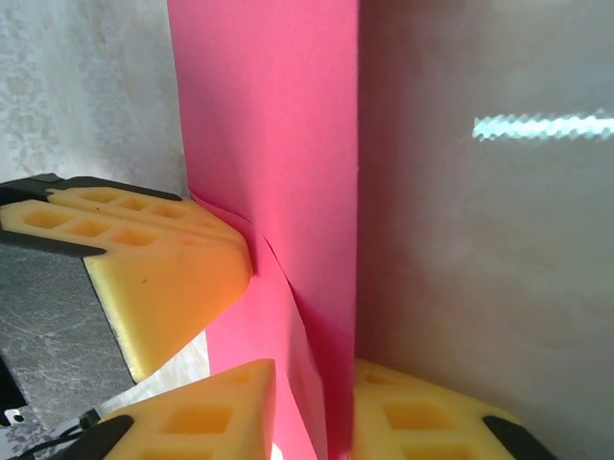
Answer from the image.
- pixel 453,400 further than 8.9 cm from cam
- No.
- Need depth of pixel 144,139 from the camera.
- ~14.9 cm.
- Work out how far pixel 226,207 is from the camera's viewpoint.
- ~11.5 cm.
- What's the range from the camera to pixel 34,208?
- ~9.9 cm.
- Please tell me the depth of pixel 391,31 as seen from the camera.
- ~6.6 cm.
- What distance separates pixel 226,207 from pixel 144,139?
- ~6.1 cm.
